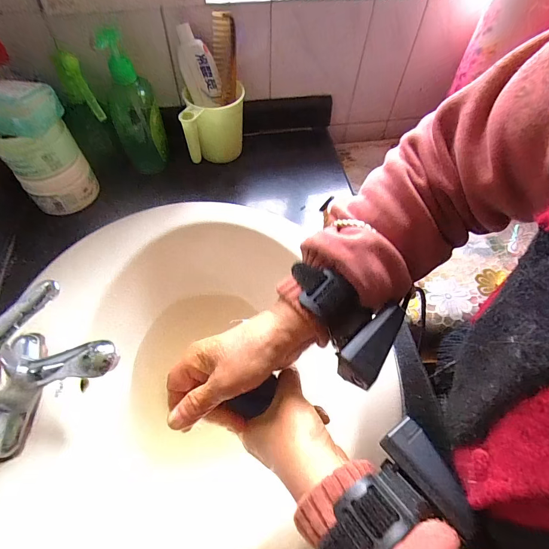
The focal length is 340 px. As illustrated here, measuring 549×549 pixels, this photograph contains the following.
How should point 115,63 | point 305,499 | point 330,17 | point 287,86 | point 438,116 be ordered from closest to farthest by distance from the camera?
1. point 305,499
2. point 438,116
3. point 115,63
4. point 330,17
5. point 287,86

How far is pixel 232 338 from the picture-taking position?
0.865 ft

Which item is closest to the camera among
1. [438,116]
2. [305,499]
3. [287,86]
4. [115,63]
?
[305,499]

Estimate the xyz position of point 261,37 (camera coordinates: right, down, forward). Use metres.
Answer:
(-0.019, -0.338, 0.488)

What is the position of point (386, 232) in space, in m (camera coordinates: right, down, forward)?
(0.089, -0.033, 0.272)

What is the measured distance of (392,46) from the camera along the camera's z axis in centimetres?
54.3

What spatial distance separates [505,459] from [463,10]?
2.110ft

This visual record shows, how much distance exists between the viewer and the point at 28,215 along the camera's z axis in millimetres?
463

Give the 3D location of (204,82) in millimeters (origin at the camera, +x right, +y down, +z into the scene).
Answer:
(-101, -280, 499)

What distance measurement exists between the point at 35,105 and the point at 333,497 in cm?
47.7

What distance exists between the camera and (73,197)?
18.79 inches

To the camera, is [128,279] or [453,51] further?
[453,51]

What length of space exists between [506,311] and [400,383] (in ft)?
0.718

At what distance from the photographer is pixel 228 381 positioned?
24.8 centimetres

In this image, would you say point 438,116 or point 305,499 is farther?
point 438,116

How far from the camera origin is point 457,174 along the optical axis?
0.252 m

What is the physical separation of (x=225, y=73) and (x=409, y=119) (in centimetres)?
35.0

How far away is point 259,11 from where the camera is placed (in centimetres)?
46.4

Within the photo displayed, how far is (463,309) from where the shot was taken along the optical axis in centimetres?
45.1

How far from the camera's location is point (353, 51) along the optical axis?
1.750 feet

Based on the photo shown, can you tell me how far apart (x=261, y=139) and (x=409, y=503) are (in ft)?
1.788

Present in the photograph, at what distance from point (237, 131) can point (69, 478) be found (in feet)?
1.533

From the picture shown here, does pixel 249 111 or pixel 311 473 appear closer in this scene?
pixel 311 473
